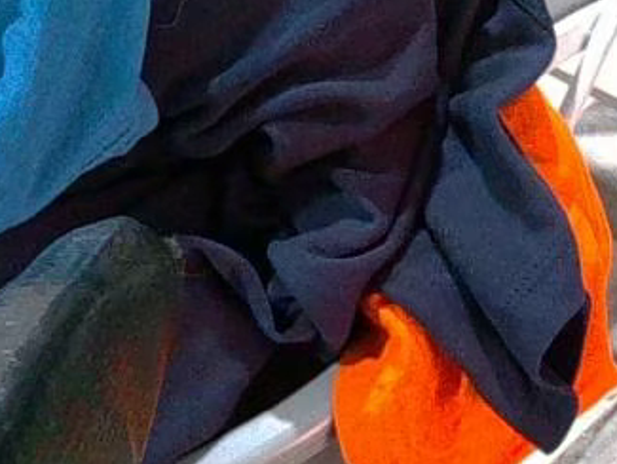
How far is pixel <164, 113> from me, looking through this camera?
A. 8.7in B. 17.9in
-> A
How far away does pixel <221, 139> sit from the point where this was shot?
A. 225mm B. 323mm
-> A
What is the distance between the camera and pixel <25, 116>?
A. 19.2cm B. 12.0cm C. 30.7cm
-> A
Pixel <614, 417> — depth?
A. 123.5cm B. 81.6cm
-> B
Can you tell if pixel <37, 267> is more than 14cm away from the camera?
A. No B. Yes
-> A
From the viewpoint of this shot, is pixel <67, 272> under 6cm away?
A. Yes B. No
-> B
